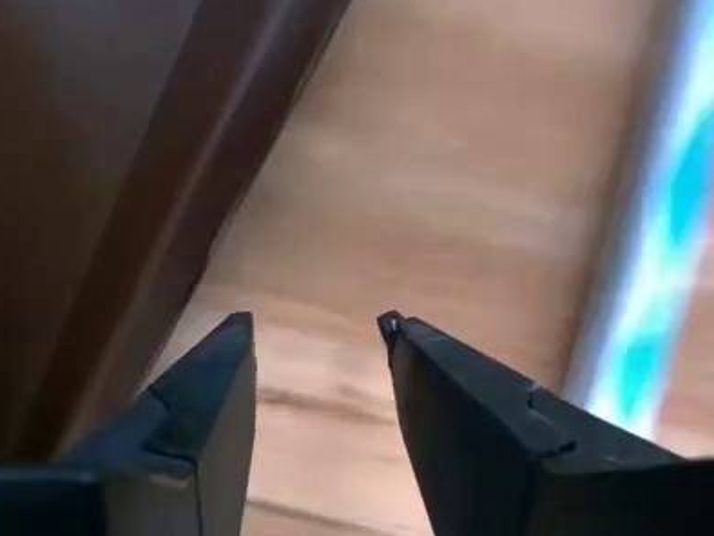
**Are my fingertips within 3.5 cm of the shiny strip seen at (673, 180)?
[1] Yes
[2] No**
2

